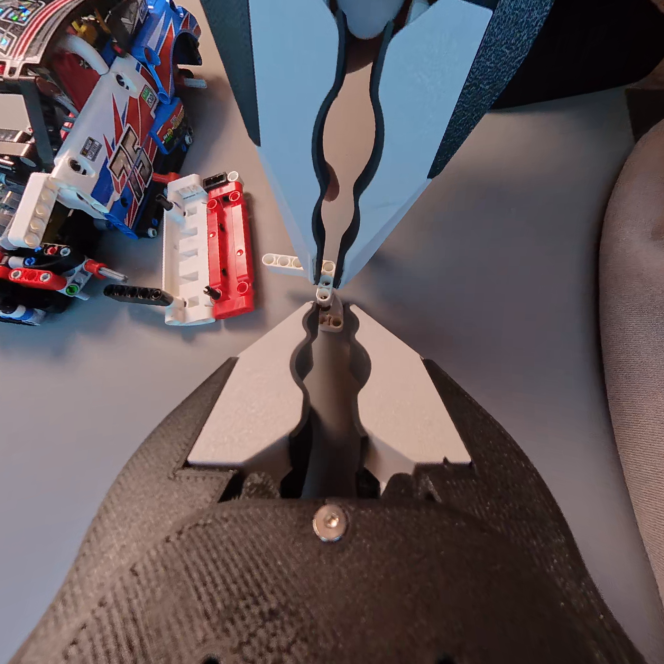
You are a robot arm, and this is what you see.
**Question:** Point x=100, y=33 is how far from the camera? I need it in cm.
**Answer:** Approx. 16.0 centimeters

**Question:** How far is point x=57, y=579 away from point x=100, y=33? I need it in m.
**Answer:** Approx. 0.284 meters

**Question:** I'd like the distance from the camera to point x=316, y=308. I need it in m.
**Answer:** Approx. 0.130 meters

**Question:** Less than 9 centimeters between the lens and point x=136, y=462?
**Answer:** Yes

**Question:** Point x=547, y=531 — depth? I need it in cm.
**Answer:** Approx. 5.3 centimeters

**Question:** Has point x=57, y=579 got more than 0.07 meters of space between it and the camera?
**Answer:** Yes

